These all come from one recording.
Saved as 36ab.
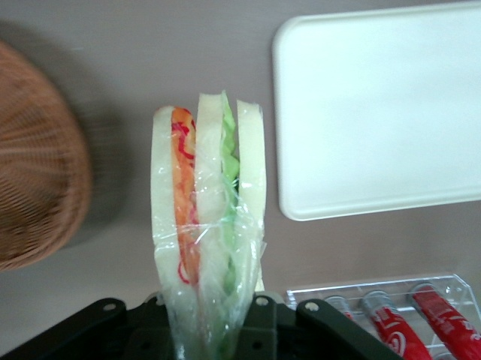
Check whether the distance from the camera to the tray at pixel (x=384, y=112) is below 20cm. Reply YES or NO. NO
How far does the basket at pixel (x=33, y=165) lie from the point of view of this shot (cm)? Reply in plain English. The basket at pixel (x=33, y=165) appears at a camera distance of 35.9cm.
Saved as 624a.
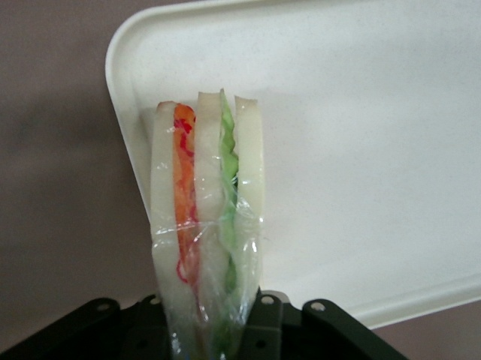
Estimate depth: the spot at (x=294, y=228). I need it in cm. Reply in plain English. Measured from the camera, the spot at (x=294, y=228) is 21.9cm away.
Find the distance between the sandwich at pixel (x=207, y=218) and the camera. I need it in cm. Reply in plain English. The sandwich at pixel (x=207, y=218) lies at roughly 11.1cm from the camera.
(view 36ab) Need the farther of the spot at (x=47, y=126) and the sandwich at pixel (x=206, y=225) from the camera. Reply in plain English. Comparing how far the spot at (x=47, y=126) and the sandwich at pixel (x=206, y=225) are from the camera, the farther is the spot at (x=47, y=126).
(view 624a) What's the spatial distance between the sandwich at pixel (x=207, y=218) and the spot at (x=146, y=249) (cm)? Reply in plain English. The sandwich at pixel (x=207, y=218) and the spot at (x=146, y=249) are 11.5cm apart.
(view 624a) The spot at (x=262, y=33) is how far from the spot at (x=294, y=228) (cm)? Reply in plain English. Taking depth into account, the spot at (x=294, y=228) and the spot at (x=262, y=33) are 13.4cm apart.
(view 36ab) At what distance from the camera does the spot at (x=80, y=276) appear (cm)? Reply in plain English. The distance from the camera to the spot at (x=80, y=276) is 44.8cm.
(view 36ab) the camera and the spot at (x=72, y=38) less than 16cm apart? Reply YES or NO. NO
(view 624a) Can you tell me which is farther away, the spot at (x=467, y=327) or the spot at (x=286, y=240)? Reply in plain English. Of the spot at (x=467, y=327) and the spot at (x=286, y=240), the one sitting further away is the spot at (x=467, y=327).
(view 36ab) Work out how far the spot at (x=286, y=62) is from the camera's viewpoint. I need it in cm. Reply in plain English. Relative to the camera, the spot at (x=286, y=62) sits at a depth of 34.6cm.
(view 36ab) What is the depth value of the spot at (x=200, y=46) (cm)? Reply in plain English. In camera coordinates, the spot at (x=200, y=46) has a depth of 33.7cm.
